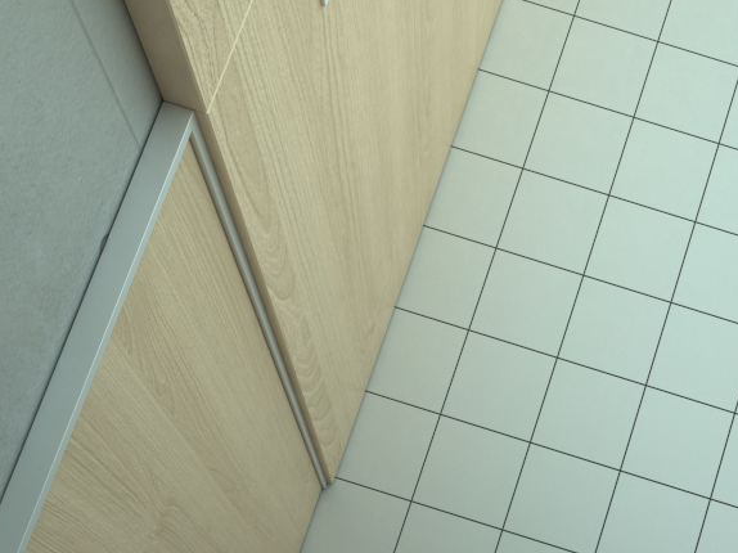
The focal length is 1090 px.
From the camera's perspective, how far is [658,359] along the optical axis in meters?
3.82

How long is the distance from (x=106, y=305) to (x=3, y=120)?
0.36m

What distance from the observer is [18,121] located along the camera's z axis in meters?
1.48

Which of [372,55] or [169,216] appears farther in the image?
[372,55]

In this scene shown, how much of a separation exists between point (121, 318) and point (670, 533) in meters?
2.36

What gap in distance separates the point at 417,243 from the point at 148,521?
2.13 m

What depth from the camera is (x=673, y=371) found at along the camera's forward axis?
12.5ft

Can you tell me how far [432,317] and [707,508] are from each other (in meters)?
1.16

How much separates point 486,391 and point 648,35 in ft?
4.95

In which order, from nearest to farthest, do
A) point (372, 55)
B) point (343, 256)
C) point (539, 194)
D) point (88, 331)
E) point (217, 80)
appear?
point (88, 331) < point (217, 80) < point (372, 55) < point (343, 256) < point (539, 194)

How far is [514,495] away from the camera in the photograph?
3.63 meters

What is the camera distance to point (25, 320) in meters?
1.59

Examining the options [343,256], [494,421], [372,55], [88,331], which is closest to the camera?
[88,331]

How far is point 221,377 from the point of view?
7.66 feet

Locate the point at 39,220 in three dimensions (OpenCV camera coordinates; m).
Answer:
(-0.43, -0.06, 1.57)

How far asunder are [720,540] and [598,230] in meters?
1.19

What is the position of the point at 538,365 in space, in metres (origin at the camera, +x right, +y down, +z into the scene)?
(0.58, 0.29, 3.84)

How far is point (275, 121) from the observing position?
7.23ft

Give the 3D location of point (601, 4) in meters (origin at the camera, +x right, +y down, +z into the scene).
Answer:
(0.87, -0.97, 4.45)

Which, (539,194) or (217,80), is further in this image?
(539,194)

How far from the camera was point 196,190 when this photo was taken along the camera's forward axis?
1.98 meters

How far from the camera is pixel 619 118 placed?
4.24 m

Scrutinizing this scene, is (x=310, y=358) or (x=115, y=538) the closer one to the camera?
(x=115, y=538)
